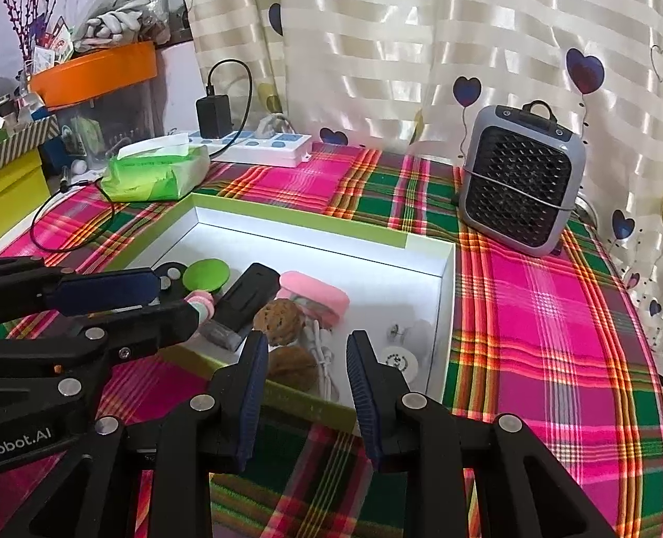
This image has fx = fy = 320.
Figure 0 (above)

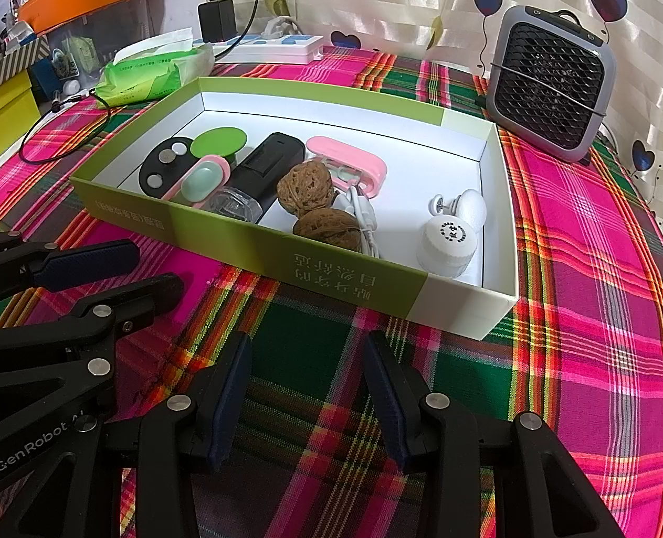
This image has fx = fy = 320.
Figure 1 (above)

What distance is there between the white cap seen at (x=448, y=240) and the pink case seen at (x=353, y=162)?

66 mm.

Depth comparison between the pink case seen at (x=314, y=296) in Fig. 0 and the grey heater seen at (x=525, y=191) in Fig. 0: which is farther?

The grey heater.

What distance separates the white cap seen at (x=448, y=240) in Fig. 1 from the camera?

142 mm.

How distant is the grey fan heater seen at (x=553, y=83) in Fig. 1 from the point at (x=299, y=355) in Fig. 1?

296 mm.

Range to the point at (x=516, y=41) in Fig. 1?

196 mm.

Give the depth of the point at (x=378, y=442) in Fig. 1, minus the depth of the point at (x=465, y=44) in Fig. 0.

-207 mm.

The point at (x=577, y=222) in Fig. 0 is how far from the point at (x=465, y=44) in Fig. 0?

285 mm.

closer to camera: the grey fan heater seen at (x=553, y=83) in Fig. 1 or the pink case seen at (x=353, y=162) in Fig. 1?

The pink case.

